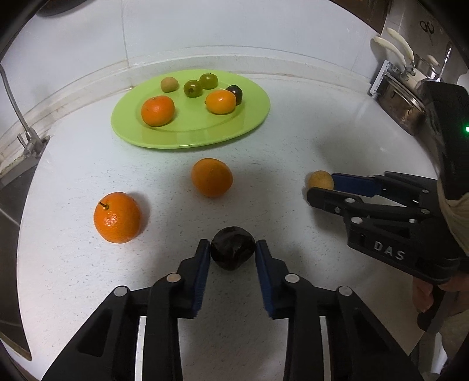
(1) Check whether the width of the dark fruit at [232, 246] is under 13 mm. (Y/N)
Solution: N
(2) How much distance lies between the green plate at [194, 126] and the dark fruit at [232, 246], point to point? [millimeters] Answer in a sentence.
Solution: The actual distance between the green plate at [194, 126] and the dark fruit at [232, 246] is close to 149 mm.
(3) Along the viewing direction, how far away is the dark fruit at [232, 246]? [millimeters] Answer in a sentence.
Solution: Looking through the camera, the dark fruit at [232, 246] is about 110 mm away.
